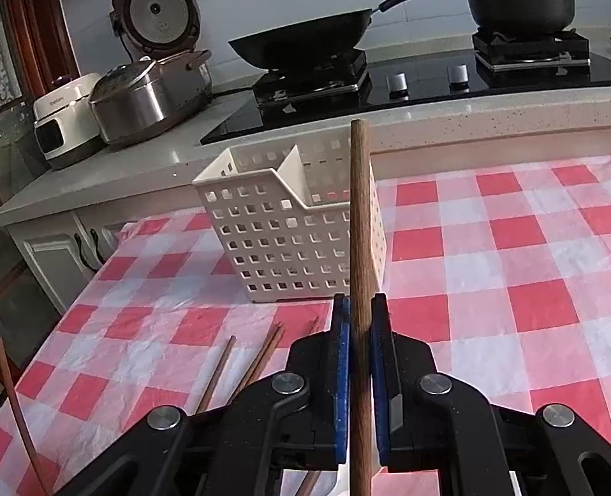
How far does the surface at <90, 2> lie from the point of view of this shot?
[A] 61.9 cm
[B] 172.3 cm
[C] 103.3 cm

[C]

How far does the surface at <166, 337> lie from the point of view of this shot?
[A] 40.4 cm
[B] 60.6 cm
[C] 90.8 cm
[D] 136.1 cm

[A]

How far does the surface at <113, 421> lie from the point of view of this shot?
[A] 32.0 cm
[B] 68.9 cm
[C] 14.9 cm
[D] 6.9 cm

[A]

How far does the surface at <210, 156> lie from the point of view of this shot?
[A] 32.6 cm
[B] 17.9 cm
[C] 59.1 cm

[C]

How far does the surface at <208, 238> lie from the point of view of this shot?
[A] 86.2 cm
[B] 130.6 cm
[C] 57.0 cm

[C]

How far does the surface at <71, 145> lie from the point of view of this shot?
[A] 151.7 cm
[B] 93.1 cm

[B]

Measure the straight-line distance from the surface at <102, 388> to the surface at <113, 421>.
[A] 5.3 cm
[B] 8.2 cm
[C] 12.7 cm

[A]

